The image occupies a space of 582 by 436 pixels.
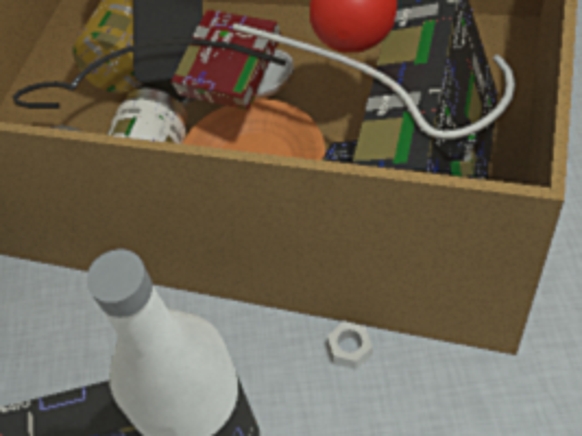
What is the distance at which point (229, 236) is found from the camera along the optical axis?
603 mm

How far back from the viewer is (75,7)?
0.96 m

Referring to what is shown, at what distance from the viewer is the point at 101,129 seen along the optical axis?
0.83 metres

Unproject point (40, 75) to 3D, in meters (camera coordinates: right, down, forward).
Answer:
(-0.307, -0.175, 0.896)

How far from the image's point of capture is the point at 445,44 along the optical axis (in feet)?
2.06

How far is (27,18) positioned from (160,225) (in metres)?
0.44

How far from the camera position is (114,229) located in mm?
644

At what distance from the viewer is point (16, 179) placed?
24.08 inches

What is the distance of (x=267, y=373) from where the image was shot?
66.1cm

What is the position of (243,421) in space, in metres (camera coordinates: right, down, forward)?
(-0.033, 0.137, 0.519)

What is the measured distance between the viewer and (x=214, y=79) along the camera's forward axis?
0.71m

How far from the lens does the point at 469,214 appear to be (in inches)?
19.79

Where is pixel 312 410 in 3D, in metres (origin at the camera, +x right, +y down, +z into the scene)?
(0.016, 0.158, 0.640)
